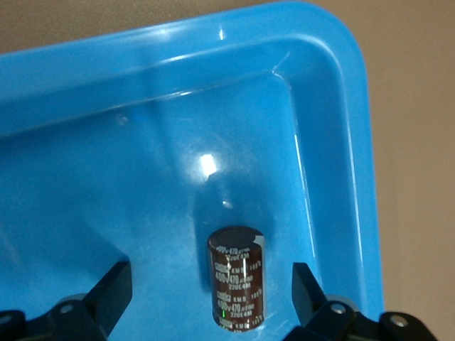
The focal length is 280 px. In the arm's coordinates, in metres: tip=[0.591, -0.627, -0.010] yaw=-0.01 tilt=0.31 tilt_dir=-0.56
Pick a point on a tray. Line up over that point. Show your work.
Tray: at (359, 142)
Going straight down, the gripper lands at: (212, 277)
Offset right in the image ≈ 0.066 m
Offset up in the image ≈ 0.082 m
Image right, in the arm's axes = (cos(yaw), sin(yaw)) = (cos(-0.01), sin(-0.01)) = (1.000, -0.010)
Image up, in the arm's axes = (-sin(yaw), cos(yaw)) = (0.010, 1.000)
Move = offset right × image right + offset up × image up = 0.066 × (1.000, -0.010) + 0.082 × (0.010, 1.000) = (0.067, 0.081) m
Target = tip + move = (0.591, -0.627) + (0.067, 0.081) = (0.658, -0.546) m
Distance to move = √(0.067² + 0.081²) = 0.105 m
Already lined up (within 0.02 m)? 0.105 ≥ 0.02, so no
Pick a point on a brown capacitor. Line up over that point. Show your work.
Brown capacitor: at (235, 278)
Going straight down, the gripper lands at: (212, 277)
Offset right in the image ≈ 0.005 m
Offset up in the image ≈ 0.020 m
Image right, in the arm's axes = (cos(yaw), sin(yaw)) = (cos(-0.01), sin(-0.01)) = (1.000, -0.010)
Image up, in the arm's axes = (-sin(yaw), cos(yaw)) = (0.010, 1.000)
Move = offset right × image right + offset up × image up = 0.005 × (1.000, -0.010) + 0.020 × (0.010, 1.000) = (0.005, 0.020) m
Target = tip + move = (0.591, -0.627) + (0.005, 0.020) = (0.596, -0.607) m
Distance to move = √(0.005² + 0.020²) = 0.021 m
Already lined up (within 0.02 m)? 0.021 ≥ 0.02, so no
